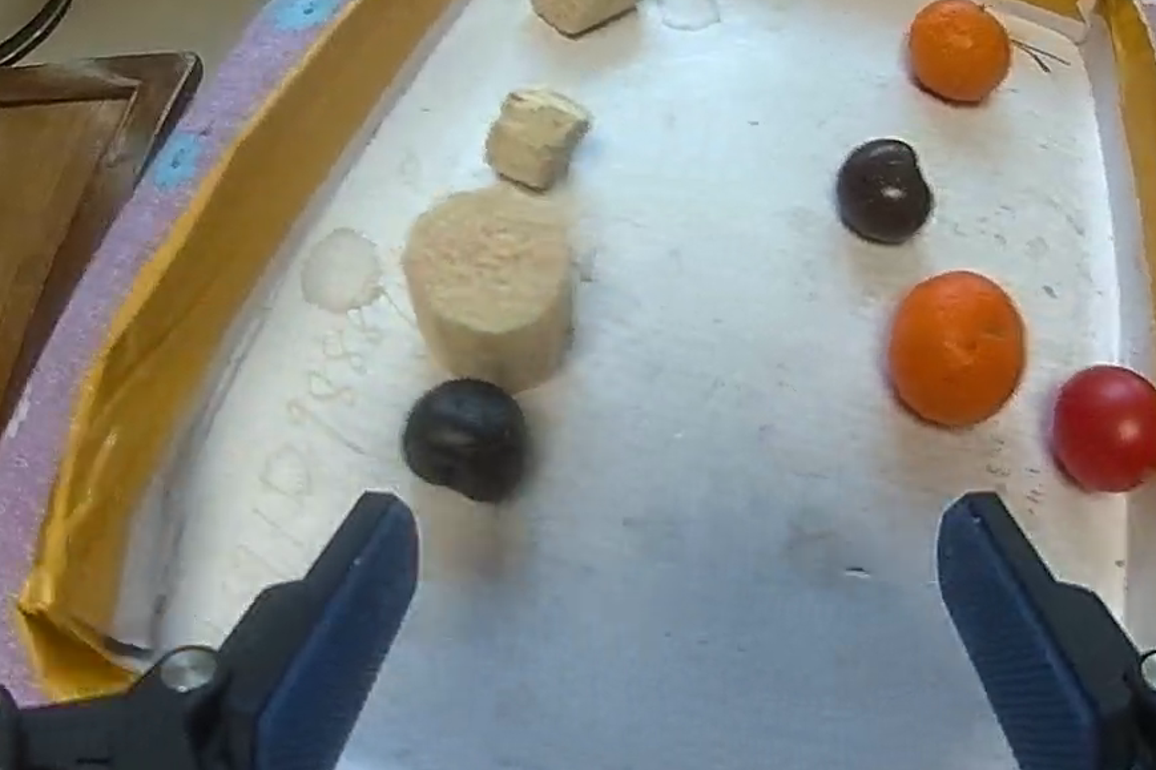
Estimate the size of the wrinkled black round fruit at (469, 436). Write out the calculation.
Actual size ~ 2.5 cm
Edges: (410, 414), (527, 458)
Apparent size = sqrt((527 - 410)**2 + (458 - 414)**2) = 125 px
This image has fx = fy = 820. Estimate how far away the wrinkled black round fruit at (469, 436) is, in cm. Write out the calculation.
Distance = focal length * actual size / apparent size = 820 * 2.5 / 125 = 16.4 cm
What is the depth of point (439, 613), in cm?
15.1
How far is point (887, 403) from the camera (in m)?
0.19
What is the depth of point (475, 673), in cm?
14.5
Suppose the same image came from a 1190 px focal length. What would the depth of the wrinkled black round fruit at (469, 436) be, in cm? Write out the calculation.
Distance = focal length * actual size / apparent size = 1190 * 2.5 / 125 = 23.8 cm
